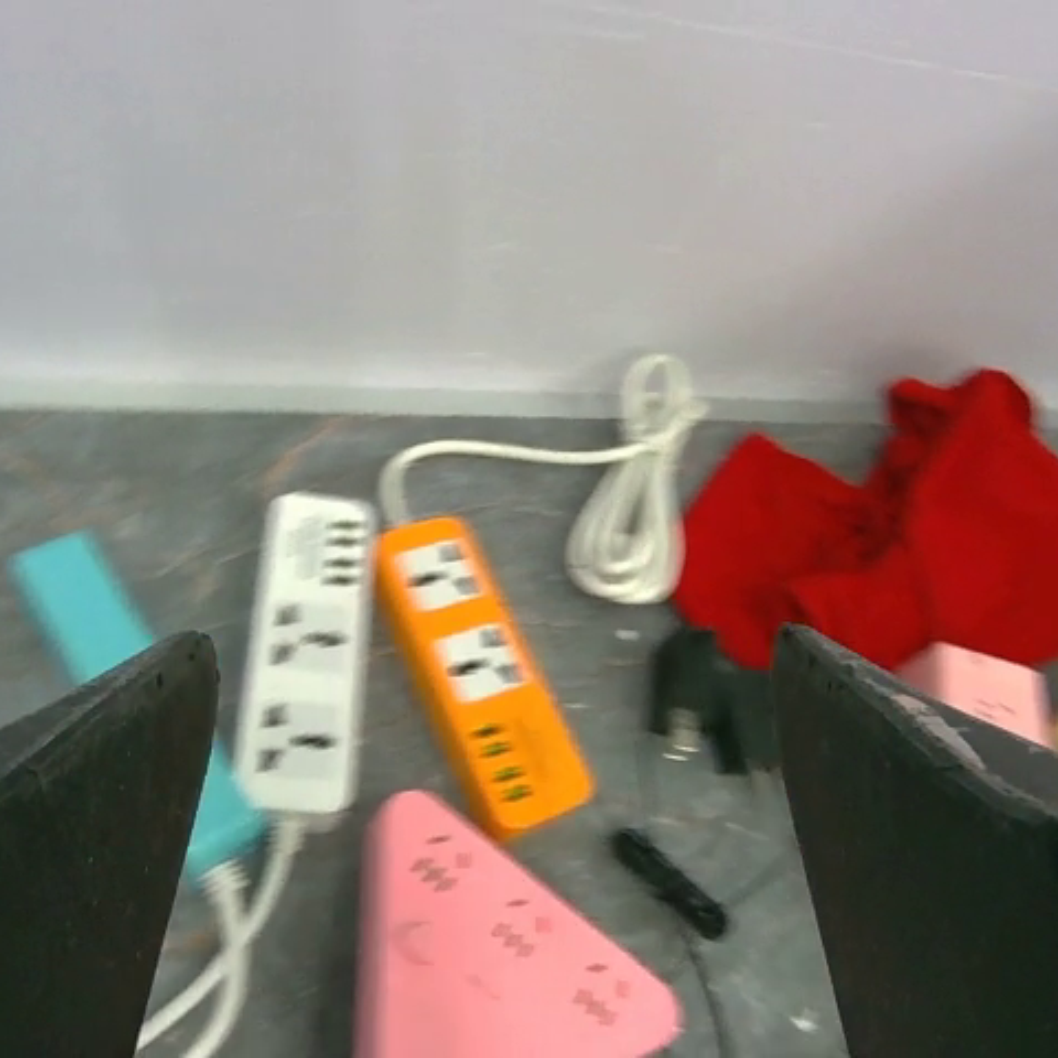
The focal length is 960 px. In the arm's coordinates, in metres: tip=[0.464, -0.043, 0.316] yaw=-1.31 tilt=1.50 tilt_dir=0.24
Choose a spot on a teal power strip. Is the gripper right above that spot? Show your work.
Teal power strip: pixel (87, 618)
Where the gripper would land: (315, 988)
Error right in the image: about -0.111 m
Error up in the image: about 0.129 m
Image right, in the arm's axes = (cos(yaw), sin(yaw)) = (cos(-1.31), sin(-1.31)) = (0.258, -0.966)
Image up, in the arm's axes = (-sin(yaw), cos(yaw)) = (0.966, 0.258)
Move = error right * image right + error up * image up = -0.111 * (0.258, -0.966) + 0.129 * (0.966, 0.258) = (0.096, 0.141) m
Goal = tip + move = (0.464, -0.043) + (0.096, 0.141) = (0.560, 0.098) m
Length of the move = sqrt(0.096^2 + 0.141^2) = 0.171 m
Lined up (within 0.02 m)? 0.171 >= 0.02, so no
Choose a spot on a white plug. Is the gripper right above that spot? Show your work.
White plug: pixel (309, 638)
Where the gripper would land: (315, 988)
Error right in the image: about -0.019 m
Error up in the image: about 0.142 m
Image right, in the arm's axes = (cos(yaw), sin(yaw)) = (cos(-1.31), sin(-1.31)) = (0.258, -0.966)
Image up, in the arm's axes = (-sin(yaw), cos(yaw)) = (0.966, 0.258)
Move = error right * image right + error up * image up = -0.019 * (0.258, -0.966) + 0.142 * (0.966, 0.258) = (0.132, 0.055) m
Goal = tip + move = (0.464, -0.043) + (0.132, 0.055) = (0.596, 0.012) m
Length of the move = sqrt(0.132^2 + 0.055^2) = 0.143 m
Lined up (within 0.02 m)? 0.143 >= 0.02, so no
